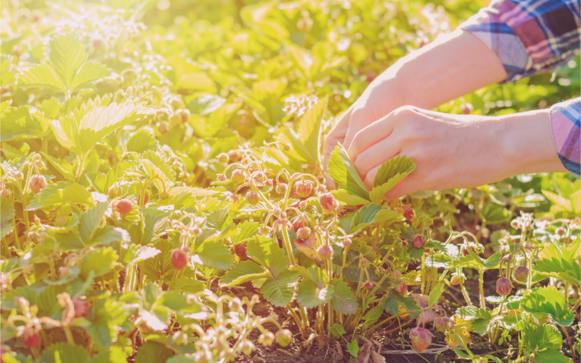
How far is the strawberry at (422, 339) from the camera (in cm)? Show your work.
Opposite edges: (420, 327), (420, 353)
Real size ≈ 2.2 cm
Size in pixels = 353 − 327 = 26 px
Focal length ≈ 1070 px
Distance from the camera = focal length × real size ÷ size in pixels = 1070 × 2.2 ÷ 26 = 90.5 cm
